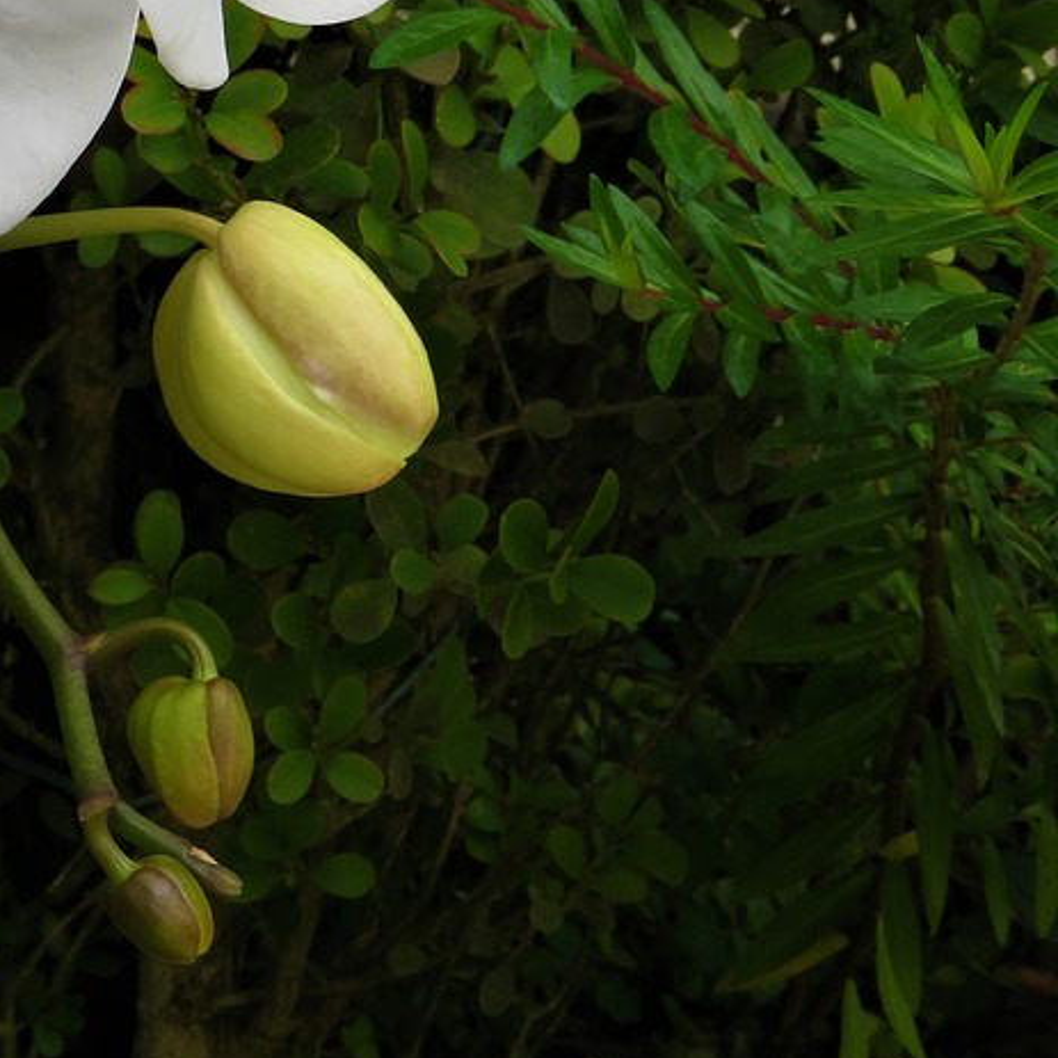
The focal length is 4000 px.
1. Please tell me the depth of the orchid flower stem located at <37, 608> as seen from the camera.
Its depth is about 0.431 metres.
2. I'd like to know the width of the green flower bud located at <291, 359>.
My estimate is 0.027 metres.
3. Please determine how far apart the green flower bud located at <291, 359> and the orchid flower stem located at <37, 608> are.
The distance is about 0.038 metres.
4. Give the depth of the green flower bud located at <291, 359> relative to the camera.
It's 0.431 metres away.
